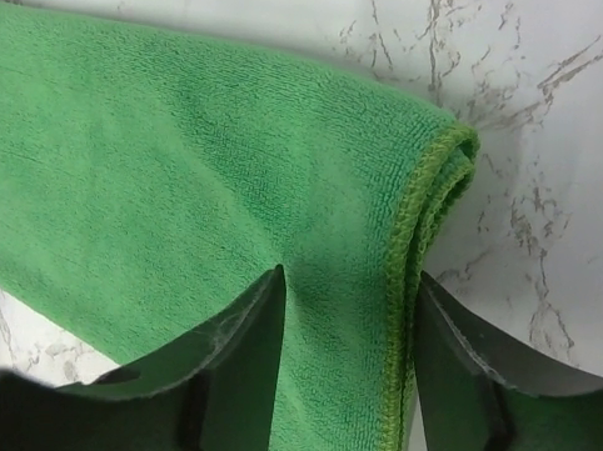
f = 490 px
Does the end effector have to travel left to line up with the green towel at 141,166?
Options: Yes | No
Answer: Yes
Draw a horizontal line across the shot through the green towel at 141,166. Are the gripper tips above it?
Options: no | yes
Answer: no
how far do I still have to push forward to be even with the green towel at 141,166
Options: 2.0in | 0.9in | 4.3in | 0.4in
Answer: 2.0in
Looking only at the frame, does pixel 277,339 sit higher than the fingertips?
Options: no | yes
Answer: no
